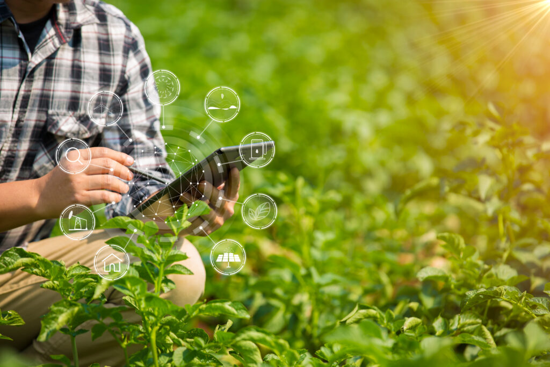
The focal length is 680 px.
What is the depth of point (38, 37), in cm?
108.7
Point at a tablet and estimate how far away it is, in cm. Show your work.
Location: (202, 173)
Endpoints: (130, 216), (271, 140)
Apparent size = sqrt((271 - 130)^2 + (216 - 140)^2) = 160 px
Real size: about 23.0 cm
Distance = focal length * real size / apparent size = 680 * 23.0 / 160 = 97.8 cm
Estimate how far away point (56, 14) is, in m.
1.082
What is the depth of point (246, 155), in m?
0.977
